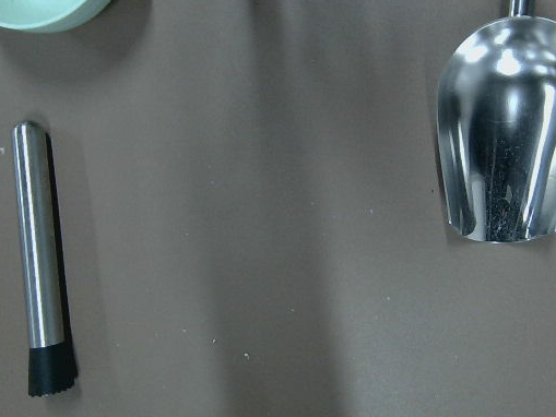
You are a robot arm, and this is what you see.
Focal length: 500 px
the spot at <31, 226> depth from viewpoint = 15 inches
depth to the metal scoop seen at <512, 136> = 12 inches
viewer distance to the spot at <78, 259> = 16 inches
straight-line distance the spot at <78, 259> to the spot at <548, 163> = 14 inches
